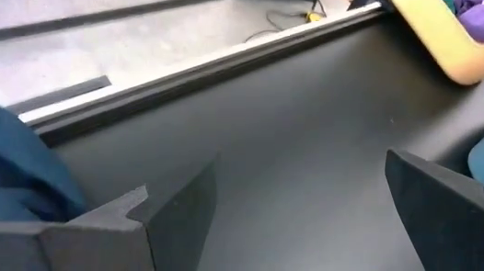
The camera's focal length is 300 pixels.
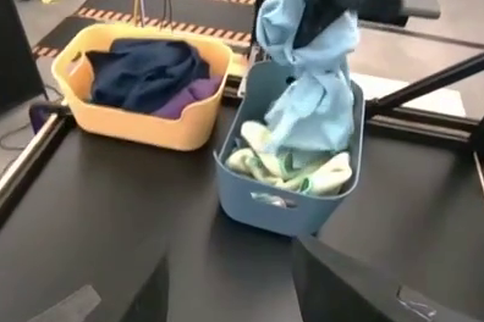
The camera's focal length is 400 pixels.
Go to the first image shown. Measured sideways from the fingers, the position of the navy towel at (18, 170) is 0.211 m to the left.
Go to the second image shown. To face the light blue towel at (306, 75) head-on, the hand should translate 0.119 m to the right and 0.015 m up.
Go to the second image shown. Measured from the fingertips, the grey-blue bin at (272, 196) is 0.384 m away.
